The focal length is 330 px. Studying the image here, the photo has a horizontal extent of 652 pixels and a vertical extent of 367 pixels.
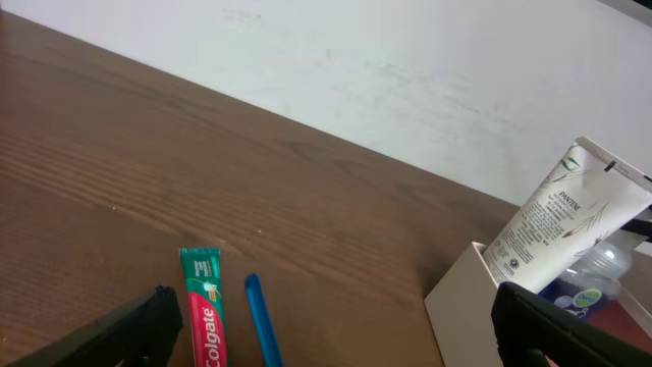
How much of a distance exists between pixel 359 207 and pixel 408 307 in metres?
0.156

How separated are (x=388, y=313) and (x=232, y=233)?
6.87 inches

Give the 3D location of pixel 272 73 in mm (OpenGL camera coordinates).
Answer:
(-98, 192, -573)

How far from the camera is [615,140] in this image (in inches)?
23.54

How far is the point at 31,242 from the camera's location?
0.825ft

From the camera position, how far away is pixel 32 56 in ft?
1.513

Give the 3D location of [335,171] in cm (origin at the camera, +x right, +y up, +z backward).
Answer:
(1.1, 2.0, -51.4)

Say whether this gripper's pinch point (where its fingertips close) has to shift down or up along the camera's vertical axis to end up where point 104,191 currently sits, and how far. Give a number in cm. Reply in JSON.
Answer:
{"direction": "up", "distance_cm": 2.7}

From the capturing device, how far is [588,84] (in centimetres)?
55.1

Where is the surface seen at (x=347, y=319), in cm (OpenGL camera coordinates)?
(1.7, -12.4, -30.3)

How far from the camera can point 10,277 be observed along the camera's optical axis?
0.745 ft

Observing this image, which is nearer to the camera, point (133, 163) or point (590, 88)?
point (133, 163)

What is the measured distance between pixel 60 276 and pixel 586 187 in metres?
0.396

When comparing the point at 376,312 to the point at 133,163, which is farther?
the point at 133,163

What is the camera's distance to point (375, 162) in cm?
59.6

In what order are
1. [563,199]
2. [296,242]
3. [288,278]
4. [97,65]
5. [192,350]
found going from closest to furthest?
1. [192,350]
2. [563,199]
3. [288,278]
4. [296,242]
5. [97,65]

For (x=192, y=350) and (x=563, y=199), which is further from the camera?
(x=563, y=199)

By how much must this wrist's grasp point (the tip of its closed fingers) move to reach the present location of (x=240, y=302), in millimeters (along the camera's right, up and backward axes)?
(-73, -65, -182)

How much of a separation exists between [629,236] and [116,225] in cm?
42.8

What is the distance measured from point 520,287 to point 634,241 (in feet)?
0.842

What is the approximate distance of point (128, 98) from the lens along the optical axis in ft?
1.530

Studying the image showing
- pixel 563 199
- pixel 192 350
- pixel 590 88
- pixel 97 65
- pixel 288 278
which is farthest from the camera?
pixel 590 88

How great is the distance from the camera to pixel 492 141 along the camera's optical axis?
24.15 inches

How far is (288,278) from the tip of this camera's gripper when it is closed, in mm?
231

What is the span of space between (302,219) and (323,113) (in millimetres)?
273

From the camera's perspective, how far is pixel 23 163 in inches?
12.16

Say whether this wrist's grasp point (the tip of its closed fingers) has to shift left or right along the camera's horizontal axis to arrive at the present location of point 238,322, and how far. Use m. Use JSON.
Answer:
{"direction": "left", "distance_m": 0.070}
